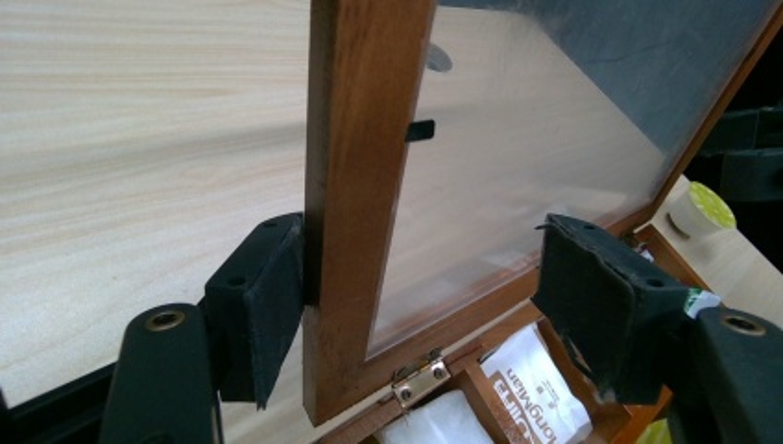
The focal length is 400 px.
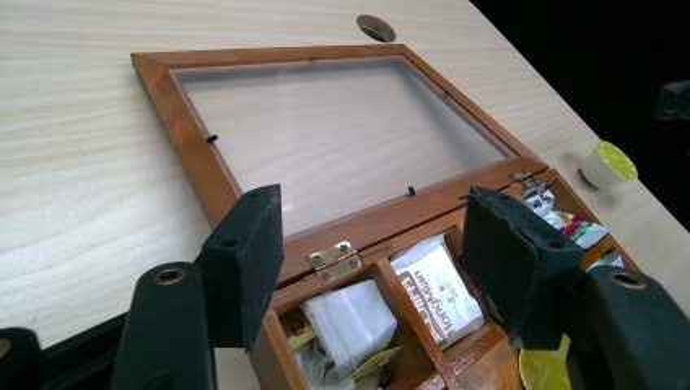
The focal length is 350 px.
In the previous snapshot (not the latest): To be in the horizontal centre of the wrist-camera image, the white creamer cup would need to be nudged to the left.
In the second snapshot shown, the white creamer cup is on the right.
